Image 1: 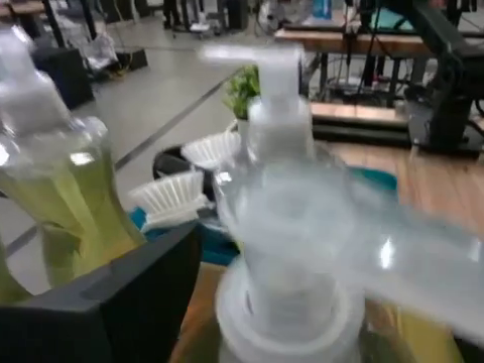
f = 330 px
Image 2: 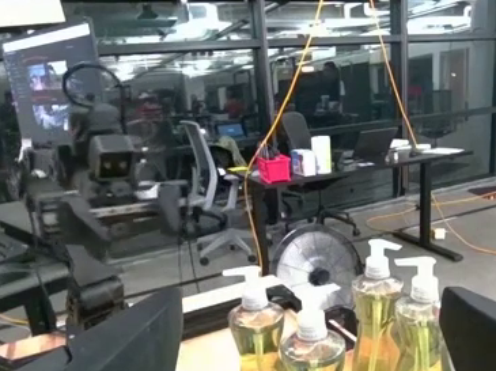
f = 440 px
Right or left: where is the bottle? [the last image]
Right.
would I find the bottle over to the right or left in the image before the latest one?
Left.
